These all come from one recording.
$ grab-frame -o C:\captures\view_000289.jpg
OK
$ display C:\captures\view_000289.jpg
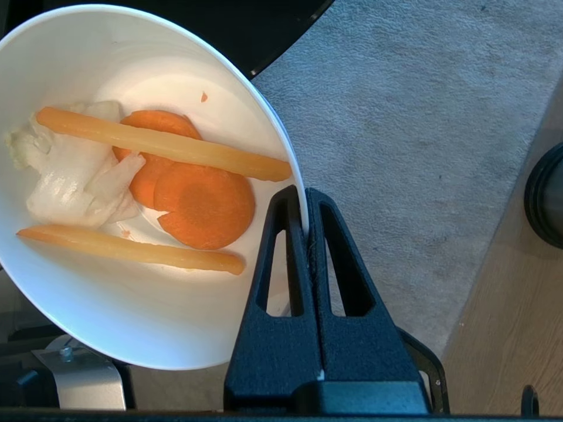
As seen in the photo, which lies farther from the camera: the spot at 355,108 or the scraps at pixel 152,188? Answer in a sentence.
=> I'd go with the spot at 355,108.
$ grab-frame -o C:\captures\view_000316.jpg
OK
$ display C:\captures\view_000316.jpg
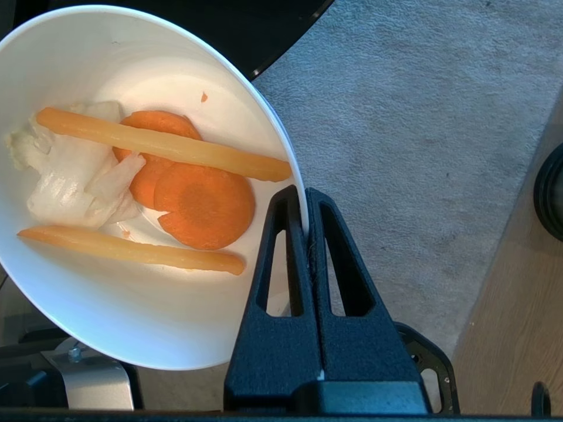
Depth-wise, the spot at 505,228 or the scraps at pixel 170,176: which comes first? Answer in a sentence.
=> The nearer one is the scraps at pixel 170,176.
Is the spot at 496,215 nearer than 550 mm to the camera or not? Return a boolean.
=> false
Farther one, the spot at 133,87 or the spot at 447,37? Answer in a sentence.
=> That would be the spot at 447,37.
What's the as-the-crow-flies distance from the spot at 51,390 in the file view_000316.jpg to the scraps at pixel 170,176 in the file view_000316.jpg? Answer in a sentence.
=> It comes to 261 mm.
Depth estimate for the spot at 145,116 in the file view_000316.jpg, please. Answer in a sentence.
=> I'd say 142 mm.
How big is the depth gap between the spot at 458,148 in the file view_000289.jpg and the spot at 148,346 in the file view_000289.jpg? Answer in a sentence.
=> Depth difference is 641 mm.
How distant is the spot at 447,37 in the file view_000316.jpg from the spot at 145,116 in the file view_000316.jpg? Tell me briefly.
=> ~768 mm
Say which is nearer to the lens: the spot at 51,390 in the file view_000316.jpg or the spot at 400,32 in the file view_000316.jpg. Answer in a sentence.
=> The closer one is the spot at 51,390 in the file view_000316.jpg.
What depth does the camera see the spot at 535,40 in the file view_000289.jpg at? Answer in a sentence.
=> The depth is 736 mm.
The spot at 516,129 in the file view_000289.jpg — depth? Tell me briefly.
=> Looks like 767 mm.
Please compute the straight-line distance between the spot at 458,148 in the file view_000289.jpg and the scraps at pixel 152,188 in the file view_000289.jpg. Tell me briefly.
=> About 765 mm.
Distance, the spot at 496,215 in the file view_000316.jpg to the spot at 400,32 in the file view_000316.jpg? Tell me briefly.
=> Around 421 mm, point to point.
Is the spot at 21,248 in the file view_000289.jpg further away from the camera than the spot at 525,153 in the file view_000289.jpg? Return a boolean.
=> false
